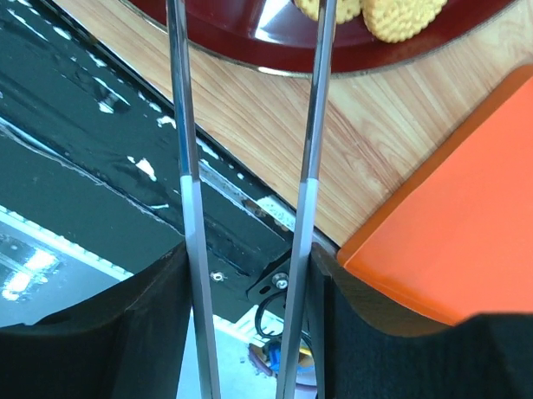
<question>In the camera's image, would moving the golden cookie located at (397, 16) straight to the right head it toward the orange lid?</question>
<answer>yes</answer>
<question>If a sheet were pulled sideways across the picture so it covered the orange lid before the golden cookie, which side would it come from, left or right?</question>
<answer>right</answer>
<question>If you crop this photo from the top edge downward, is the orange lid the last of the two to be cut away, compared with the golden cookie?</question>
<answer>yes</answer>
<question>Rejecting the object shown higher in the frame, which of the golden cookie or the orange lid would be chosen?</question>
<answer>the orange lid</answer>
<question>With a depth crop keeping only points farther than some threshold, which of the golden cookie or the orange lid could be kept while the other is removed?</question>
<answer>the orange lid</answer>
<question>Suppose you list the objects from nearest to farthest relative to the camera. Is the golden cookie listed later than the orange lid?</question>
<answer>no</answer>
